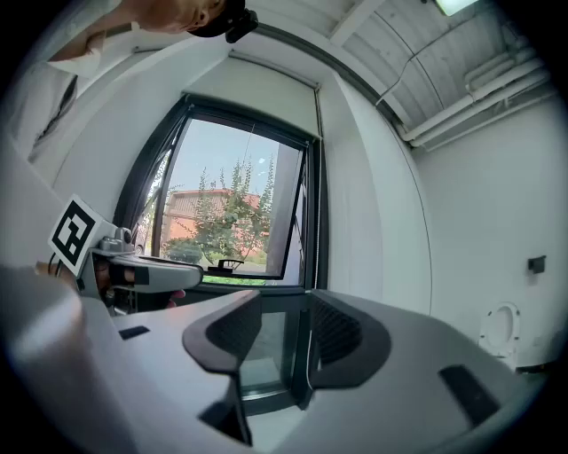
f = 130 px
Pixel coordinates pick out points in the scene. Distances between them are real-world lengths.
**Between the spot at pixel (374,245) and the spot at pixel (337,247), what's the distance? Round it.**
6 inches

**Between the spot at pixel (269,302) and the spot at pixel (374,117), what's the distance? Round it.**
47 inches

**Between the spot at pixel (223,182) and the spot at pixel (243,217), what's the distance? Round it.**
8 inches

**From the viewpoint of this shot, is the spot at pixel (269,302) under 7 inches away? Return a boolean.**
False

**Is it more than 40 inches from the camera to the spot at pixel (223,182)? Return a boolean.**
False

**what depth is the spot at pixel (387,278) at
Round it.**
12 inches

